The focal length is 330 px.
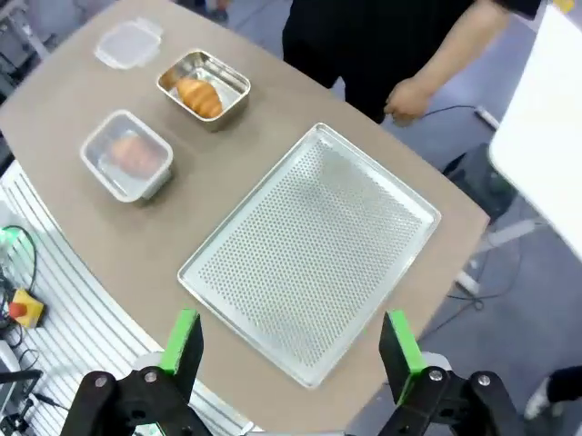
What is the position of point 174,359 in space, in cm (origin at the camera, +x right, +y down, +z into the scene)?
(-4.1, 4.7, 10.3)

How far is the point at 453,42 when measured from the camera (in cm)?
52.3

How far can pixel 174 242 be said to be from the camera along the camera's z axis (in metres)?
0.570

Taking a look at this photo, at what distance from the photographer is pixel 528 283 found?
58.01 inches

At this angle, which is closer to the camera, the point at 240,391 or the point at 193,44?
the point at 240,391

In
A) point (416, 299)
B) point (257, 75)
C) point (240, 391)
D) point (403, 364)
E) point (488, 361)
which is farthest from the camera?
point (488, 361)

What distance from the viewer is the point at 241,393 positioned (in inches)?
19.95

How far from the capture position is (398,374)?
10.4 cm

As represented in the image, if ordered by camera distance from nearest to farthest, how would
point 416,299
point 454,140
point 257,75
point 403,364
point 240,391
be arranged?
point 403,364 < point 240,391 < point 416,299 < point 257,75 < point 454,140

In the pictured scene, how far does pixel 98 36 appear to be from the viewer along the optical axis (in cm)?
71.3

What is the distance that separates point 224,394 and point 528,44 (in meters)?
3.283

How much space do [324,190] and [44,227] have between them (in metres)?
0.733

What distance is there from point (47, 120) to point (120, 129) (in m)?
0.268

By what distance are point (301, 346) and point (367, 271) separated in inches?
6.92

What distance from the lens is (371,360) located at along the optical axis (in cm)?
53.2

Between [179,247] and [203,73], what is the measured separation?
391 mm

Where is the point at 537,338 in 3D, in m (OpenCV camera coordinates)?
(1.374, 0.636, 1.394)

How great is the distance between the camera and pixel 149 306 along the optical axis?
537 mm

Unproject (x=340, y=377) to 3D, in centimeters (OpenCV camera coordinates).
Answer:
(8.4, 26.3, 52.2)

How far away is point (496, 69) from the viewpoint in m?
1.874

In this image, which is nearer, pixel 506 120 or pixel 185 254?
pixel 185 254

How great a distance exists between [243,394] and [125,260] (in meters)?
0.323

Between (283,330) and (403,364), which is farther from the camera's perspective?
(283,330)
